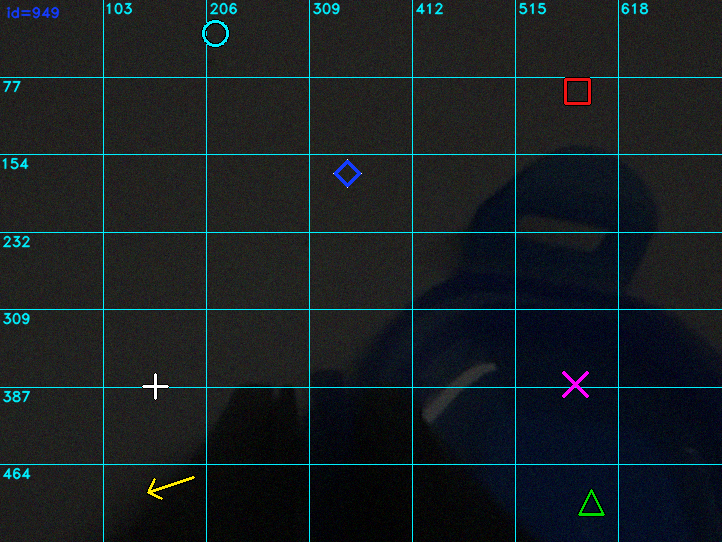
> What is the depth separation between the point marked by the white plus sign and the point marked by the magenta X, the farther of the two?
2.9cm
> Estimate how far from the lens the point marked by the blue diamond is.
16.5cm
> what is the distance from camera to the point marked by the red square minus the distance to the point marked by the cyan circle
3.1cm
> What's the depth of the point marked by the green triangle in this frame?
15.6cm
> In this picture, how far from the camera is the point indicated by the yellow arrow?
12.7cm
